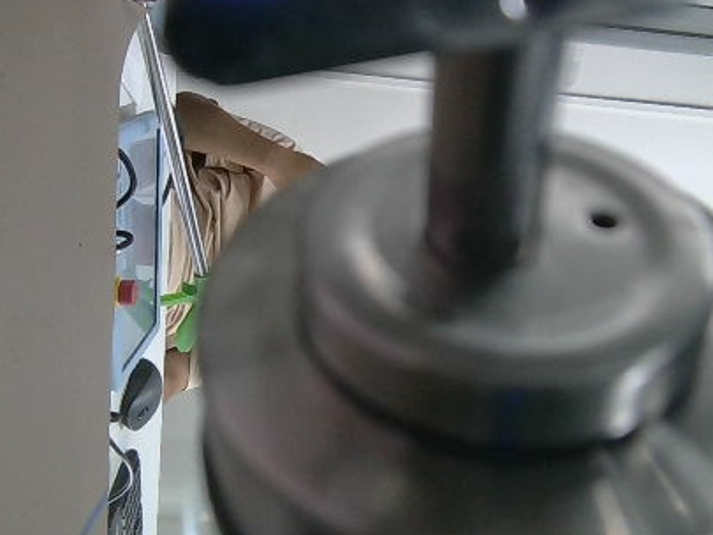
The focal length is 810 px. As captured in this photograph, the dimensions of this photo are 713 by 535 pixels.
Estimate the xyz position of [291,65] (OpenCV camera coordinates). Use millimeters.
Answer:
(-8, -24, 97)

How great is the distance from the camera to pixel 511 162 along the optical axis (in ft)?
0.376

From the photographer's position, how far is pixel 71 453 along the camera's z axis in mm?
531

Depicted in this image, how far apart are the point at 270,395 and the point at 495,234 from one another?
0.135ft

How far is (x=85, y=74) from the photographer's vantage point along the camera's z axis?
1.577ft

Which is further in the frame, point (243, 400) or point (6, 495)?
point (6, 495)

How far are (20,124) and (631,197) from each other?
0.338m

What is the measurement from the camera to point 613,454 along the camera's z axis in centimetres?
11.5

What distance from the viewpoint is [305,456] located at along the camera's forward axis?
0.379ft

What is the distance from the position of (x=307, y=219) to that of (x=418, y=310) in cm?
3.0

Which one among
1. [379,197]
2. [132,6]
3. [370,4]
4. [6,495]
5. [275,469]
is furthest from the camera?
[132,6]

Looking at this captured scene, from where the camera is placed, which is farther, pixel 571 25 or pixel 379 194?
pixel 379 194

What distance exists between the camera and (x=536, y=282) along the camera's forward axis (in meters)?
0.122

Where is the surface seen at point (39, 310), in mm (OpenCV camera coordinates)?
(-174, 24, 449)

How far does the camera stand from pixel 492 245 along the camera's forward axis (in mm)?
121

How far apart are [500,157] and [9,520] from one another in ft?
1.343

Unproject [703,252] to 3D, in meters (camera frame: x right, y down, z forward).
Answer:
(0.054, -0.002, 0.126)

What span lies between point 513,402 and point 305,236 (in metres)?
0.045

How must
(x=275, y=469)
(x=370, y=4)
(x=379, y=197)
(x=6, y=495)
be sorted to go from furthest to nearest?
1. (x=6, y=495)
2. (x=379, y=197)
3. (x=275, y=469)
4. (x=370, y=4)

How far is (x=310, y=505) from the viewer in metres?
0.112

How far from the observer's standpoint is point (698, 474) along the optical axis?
0.372 ft

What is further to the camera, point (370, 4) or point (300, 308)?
point (300, 308)

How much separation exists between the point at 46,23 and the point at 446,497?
0.381 meters
